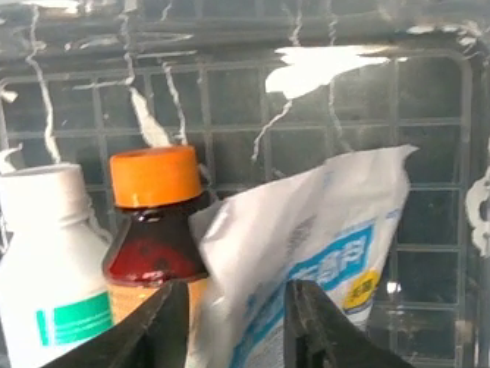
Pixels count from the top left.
Q: As pictured, is the white gauze pack at pixel (322, 223) to the right or the left of the gripper fingers?
A: right
Q: In a straight line, is the white bottle at pixel (49, 285) within 4 cm of where the gripper's fingertips are? True or false?
A: False
Q: Could you check if the white bottle at pixel (49, 285) is to the left or right of the orange cap at pixel (150, 176) in this image?
A: left
Q: i'm wondering: would 3 cm forward leave the fingertips short of the orange cap at pixel (150, 176)? True or false?
A: True
Q: In the image, is the white gauze pack at pixel (322, 223) up or down from the white bottle at pixel (49, 285)?
A: up
Q: If the white bottle at pixel (49, 285) is your reference, is the orange cap at pixel (150, 176) up or down in this image?
A: up
